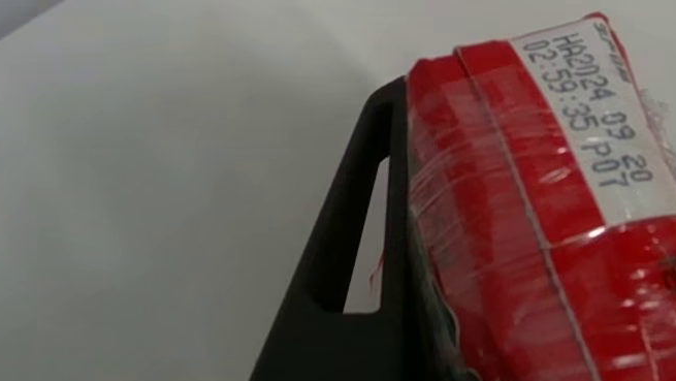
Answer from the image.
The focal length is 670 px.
Roughly how far is the surface at <372, 87> from the surface at <185, 64> in the actual scene in centimetres? Number only.
5.8
Estimate the true distance between the surface at <55, 92> and the surface at <230, 291>. In centimetres, please. Number only.
8.6
the depth at the surface at <230, 291> in centimetres? Number only.
17.5
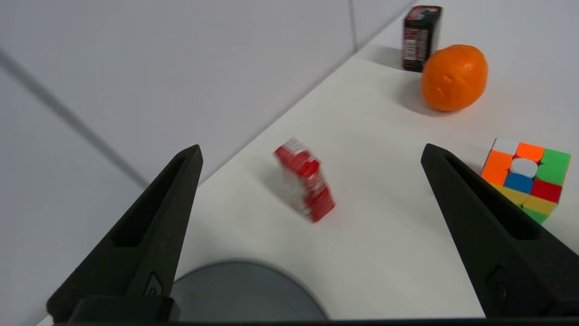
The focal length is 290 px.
Roughly how far is the surface at <254, 178> from the surface at <222, 188> in the actual scene in centimetres? Number only.
4.6
Estimate the true distance between the surface at <444, 23> and the surface at <482, 41>. In centimetres, please. Number only.
8.3
the depth at the surface at <496, 246> in centimetres? Number only.
7.8
